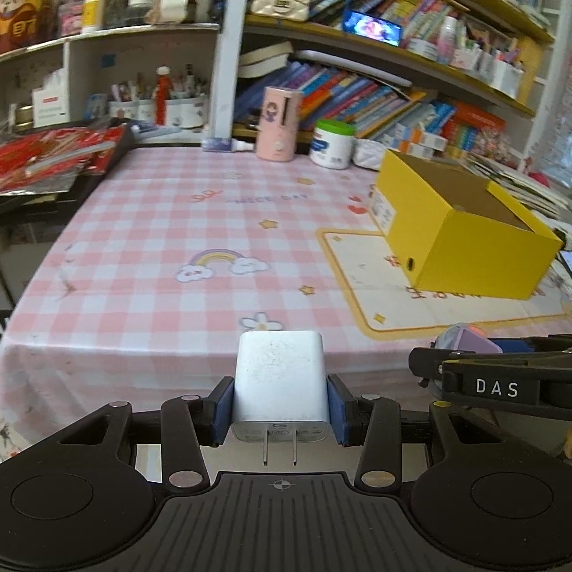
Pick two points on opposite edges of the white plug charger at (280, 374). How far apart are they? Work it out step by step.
Actual span: about 5.1 cm
Opposite edges: (280, 331), (280, 441)
Span in pixels = 441 - 331 = 110 px
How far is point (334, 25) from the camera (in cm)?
58.1
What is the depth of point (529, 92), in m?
0.663
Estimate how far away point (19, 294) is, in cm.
94.6
